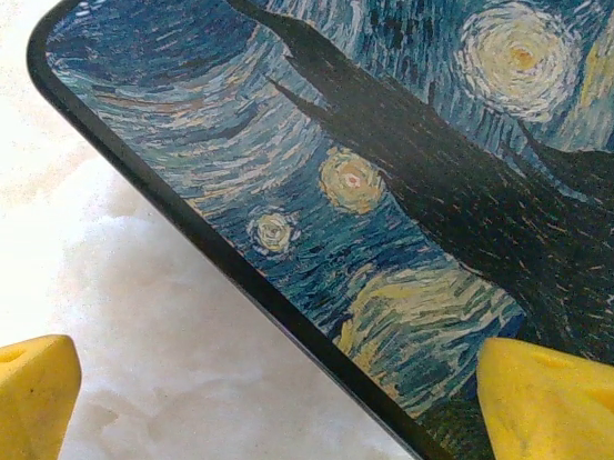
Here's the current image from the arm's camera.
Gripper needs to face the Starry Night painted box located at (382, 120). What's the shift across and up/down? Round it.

2 cm right, 4 cm up

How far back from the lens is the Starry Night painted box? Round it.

10 cm

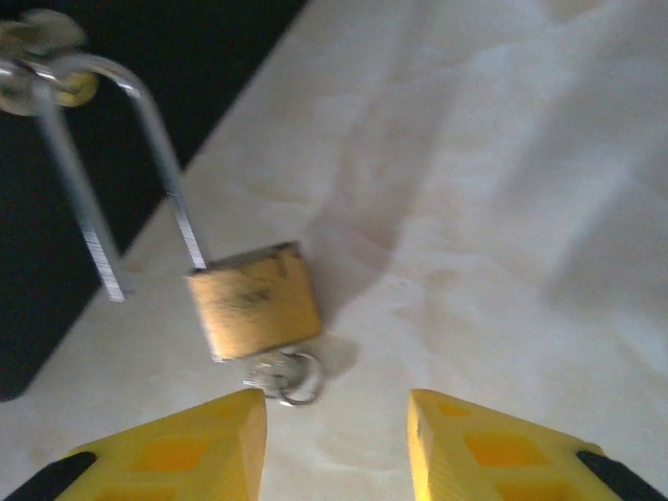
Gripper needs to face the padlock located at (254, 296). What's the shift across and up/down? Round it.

2 cm left, 2 cm up

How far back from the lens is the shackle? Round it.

8 cm

